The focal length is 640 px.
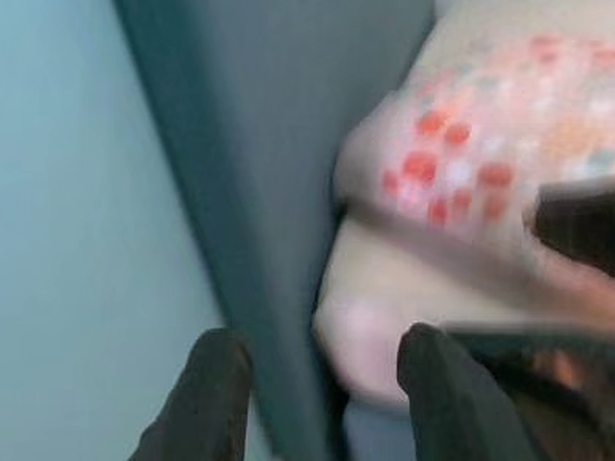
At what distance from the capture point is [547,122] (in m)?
0.63

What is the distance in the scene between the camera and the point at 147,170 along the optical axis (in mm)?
628

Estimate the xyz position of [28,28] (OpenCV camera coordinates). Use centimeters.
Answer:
(-21.3, -15.4, 47.8)

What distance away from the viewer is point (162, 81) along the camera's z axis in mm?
564

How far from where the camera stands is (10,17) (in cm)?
46.2

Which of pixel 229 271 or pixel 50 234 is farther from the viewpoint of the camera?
pixel 229 271

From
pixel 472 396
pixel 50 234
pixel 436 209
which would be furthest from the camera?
pixel 436 209

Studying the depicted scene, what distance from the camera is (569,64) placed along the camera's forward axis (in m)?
0.69

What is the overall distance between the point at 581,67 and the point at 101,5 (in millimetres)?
484

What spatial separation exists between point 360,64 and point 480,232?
368mm

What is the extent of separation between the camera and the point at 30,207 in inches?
19.53

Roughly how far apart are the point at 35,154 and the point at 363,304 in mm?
378

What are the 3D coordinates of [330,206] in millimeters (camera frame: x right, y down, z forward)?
(29, -30, 818)

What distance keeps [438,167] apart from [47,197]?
385 millimetres

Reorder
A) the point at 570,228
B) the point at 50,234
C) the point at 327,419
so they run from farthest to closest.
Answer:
the point at 327,419 → the point at 50,234 → the point at 570,228

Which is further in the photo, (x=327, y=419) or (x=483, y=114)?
(x=327, y=419)

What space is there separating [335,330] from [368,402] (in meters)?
0.12

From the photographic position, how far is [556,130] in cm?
61.5

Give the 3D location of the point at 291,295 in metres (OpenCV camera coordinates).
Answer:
(-0.019, 0.075, 0.727)

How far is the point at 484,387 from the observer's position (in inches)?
3.30

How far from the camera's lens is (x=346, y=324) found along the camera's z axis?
71.2cm

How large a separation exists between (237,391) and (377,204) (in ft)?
2.18

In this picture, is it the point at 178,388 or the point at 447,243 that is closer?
the point at 178,388
